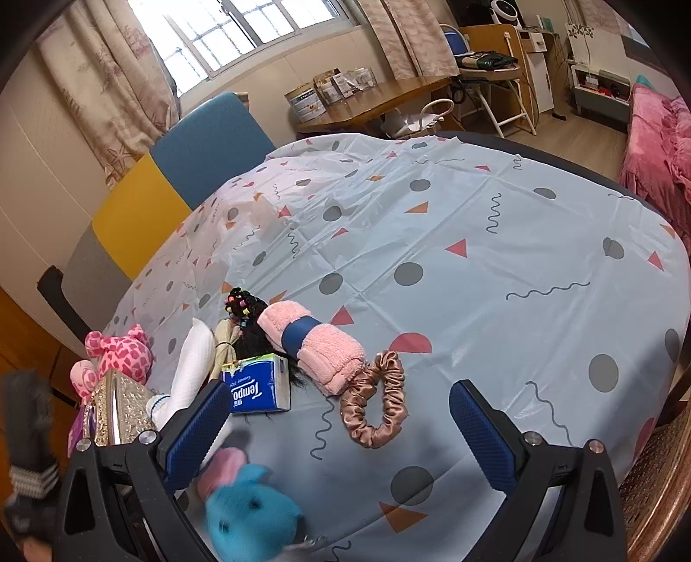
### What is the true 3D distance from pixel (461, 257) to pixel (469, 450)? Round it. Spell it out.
seven inches

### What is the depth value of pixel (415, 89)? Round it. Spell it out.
twenty-seven inches

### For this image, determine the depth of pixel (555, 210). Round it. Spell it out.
nine inches

